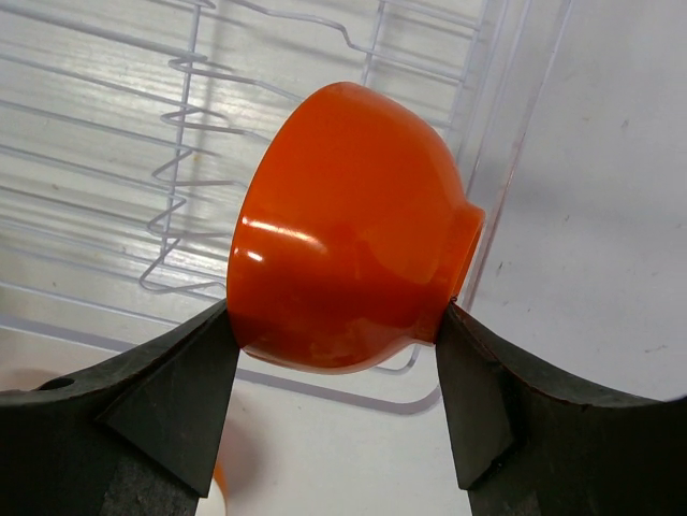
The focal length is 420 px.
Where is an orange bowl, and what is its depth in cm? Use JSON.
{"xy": [356, 235], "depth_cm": 11.6}
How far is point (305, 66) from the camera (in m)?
0.29
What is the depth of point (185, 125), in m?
0.29
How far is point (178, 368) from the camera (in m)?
0.10
